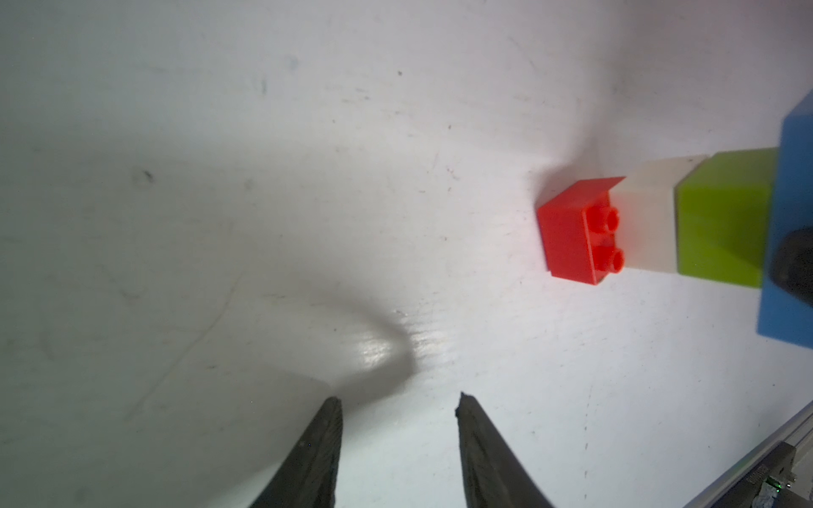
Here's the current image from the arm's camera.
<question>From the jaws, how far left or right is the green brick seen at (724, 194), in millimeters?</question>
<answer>Right 92 millimeters</answer>
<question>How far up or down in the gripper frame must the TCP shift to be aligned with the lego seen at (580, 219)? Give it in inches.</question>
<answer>Up 2.0 inches</answer>
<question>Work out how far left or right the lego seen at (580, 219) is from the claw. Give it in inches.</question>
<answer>Right 2.5 inches</answer>
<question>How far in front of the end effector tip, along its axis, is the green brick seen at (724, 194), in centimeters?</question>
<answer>About 1.7 centimeters</answer>
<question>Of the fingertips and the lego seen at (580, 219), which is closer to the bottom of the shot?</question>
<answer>The fingertips</answer>
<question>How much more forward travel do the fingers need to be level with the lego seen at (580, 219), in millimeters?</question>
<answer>About 34 millimeters</answer>
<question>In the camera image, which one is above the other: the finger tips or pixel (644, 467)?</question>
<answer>The finger tips</answer>
